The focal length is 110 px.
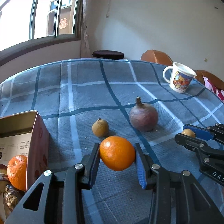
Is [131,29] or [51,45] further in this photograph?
[131,29]

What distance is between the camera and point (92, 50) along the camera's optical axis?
219.8cm

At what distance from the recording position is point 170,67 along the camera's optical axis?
32.3cm

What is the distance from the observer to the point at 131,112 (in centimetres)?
17.1

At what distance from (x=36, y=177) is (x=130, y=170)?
0.12 m

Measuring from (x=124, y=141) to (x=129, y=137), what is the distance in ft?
0.23

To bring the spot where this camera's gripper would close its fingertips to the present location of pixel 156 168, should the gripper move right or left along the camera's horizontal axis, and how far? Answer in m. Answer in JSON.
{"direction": "right", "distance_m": 0.031}

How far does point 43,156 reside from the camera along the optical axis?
4.36 inches

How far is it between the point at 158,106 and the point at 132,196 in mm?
205

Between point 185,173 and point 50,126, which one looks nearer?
point 185,173

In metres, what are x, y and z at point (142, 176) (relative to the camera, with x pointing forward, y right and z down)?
(0.068, 0.023, 0.049)

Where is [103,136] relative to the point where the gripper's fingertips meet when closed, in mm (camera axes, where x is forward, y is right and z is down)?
(32, -18, -5)

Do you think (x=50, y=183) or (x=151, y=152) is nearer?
(x=50, y=183)

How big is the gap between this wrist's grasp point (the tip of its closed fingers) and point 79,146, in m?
0.06

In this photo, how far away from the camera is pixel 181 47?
5.510ft

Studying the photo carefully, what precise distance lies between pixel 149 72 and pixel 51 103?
13.25 inches

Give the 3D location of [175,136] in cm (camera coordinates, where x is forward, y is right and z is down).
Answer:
(13.8, 9.7, 3.6)

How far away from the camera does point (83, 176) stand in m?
0.07

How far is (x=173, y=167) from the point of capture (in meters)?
0.12

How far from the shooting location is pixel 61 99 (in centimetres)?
22.4

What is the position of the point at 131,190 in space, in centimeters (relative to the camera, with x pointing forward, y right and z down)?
(10.1, 2.3, 9.5)

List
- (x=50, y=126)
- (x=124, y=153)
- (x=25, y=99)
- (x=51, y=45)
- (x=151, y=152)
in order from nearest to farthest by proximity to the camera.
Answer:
(x=124, y=153) < (x=151, y=152) < (x=50, y=126) < (x=25, y=99) < (x=51, y=45)

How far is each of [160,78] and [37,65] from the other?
54.43 inches

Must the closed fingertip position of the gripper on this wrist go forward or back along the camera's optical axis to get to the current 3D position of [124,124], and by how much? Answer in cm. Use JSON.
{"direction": "forward", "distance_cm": 6.0}

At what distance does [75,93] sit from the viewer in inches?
9.43

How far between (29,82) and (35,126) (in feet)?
0.73

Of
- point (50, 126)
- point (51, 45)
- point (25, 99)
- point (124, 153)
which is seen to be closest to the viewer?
point (124, 153)
